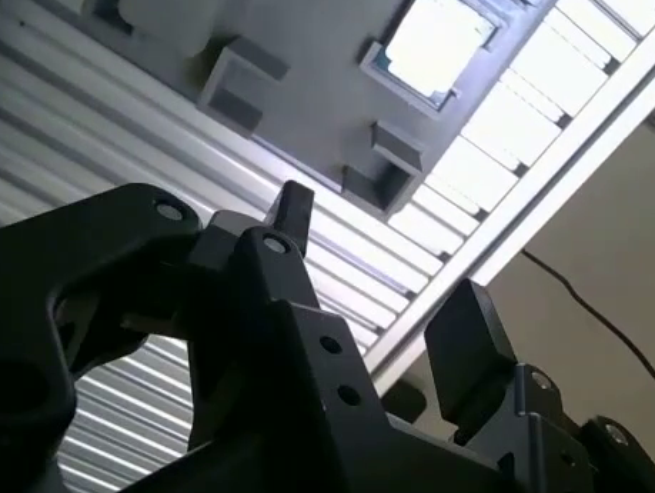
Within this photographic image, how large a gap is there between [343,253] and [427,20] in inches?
6.51

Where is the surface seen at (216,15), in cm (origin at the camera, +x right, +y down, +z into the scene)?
(-3.8, -7.9, 20.0)

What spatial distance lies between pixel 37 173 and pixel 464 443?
0.36m

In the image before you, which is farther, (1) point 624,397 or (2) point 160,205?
(1) point 624,397

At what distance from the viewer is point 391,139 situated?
34.1cm

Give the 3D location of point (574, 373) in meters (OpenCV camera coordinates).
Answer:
(0.679, 0.349, 1.492)

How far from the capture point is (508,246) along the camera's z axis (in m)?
0.39

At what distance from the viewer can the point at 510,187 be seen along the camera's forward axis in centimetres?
37.2

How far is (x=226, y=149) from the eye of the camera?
14.63 inches

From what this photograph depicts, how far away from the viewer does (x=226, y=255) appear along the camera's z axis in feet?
0.36

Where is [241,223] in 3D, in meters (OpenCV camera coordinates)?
(-0.018, -0.005, 0.124)

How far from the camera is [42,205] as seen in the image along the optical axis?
1.313 feet

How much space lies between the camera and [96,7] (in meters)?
0.30

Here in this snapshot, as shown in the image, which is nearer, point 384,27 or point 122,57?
point 384,27

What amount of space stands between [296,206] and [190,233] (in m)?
0.04

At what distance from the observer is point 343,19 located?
0.32m

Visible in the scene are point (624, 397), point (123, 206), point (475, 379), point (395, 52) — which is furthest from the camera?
point (624, 397)

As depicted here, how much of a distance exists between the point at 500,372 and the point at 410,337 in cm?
31.9

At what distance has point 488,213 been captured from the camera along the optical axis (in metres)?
0.38

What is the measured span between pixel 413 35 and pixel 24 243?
0.886 feet

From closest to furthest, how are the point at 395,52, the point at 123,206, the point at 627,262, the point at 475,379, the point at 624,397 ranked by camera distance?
the point at 123,206
the point at 475,379
the point at 395,52
the point at 627,262
the point at 624,397

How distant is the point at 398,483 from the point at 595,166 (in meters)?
0.34

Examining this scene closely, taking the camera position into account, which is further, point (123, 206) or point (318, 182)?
point (318, 182)
